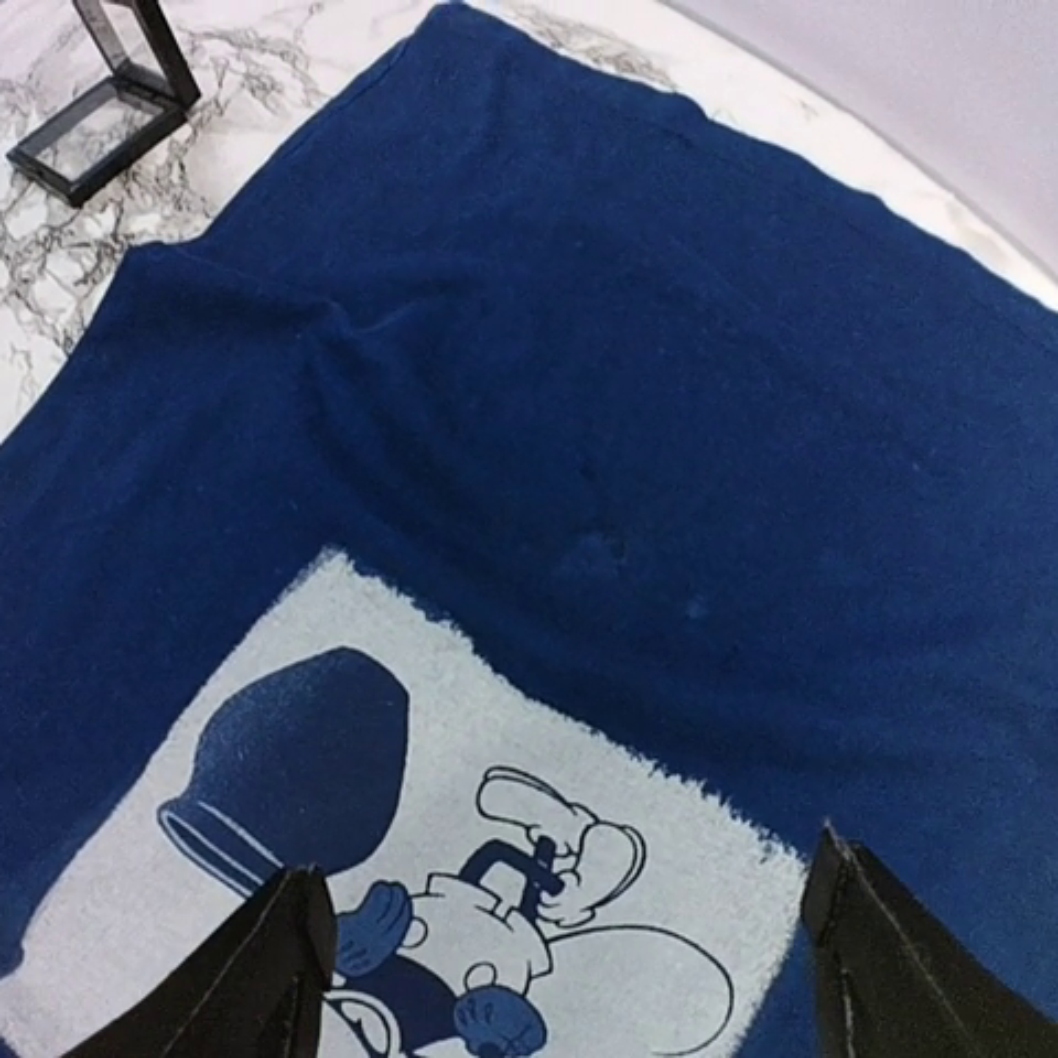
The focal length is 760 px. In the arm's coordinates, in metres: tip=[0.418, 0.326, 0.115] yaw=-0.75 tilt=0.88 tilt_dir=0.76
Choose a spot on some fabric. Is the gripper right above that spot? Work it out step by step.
Fabric: pixel (560, 494)
Spot straight below the gripper: (521, 880)
Gap right in the image ≈ 0.012 m
Gap up in the image ≈ 0.109 m
Image right, in the arm's axes = (cos(yaw), sin(yaw)) = (cos(-0.75), sin(-0.75)) = (0.732, -0.682)
Image up, in the arm's axes = (-sin(yaw), cos(yaw)) = (0.682, 0.732)
Move = gap right × image right + gap up × image up = 0.012 × (0.732, -0.682) + 0.109 × (0.682, 0.732) = (0.083, 0.072) m
New position = tip + move = (0.418, 0.326) + (0.083, 0.072) = (0.501, 0.398) m
Distance to move = √(0.083² + 0.072²) = 0.110 m
Lined up (within 0.02 m)? 0.110 ≥ 0.02, so no
